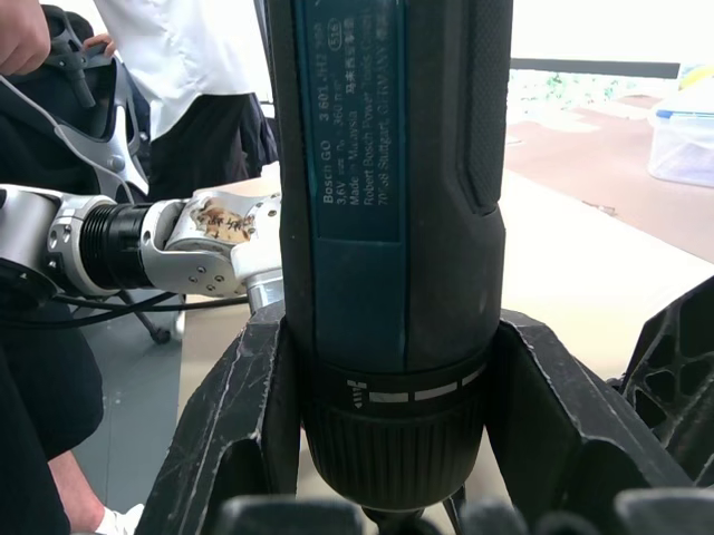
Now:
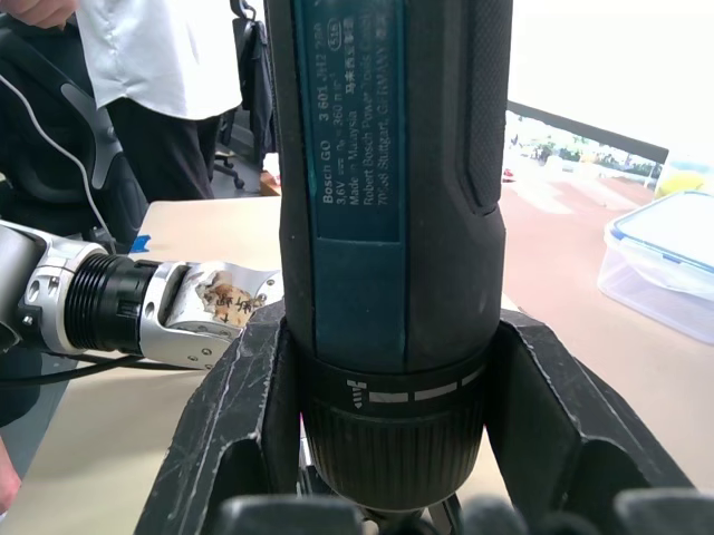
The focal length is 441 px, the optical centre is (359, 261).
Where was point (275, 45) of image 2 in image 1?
on the gripper
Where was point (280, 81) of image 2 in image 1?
on the gripper
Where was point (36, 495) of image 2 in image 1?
hidden
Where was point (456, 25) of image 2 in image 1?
on the gripper
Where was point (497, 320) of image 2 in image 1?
on the gripper
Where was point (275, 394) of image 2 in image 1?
on the gripper
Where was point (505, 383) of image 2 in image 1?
on the gripper
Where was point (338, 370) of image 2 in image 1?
on the gripper
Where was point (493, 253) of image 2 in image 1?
on the gripper
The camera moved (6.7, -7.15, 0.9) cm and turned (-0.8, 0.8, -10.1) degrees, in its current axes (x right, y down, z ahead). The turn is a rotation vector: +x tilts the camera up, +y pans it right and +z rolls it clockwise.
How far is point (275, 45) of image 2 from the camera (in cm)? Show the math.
Same point in image 1: it moves with the camera, so can't triangulate
Estimated depth ≈ 6.2 cm
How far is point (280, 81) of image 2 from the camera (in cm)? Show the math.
Same point in image 1: it moves with the camera, so can't triangulate
Estimated depth ≈ 6.3 cm
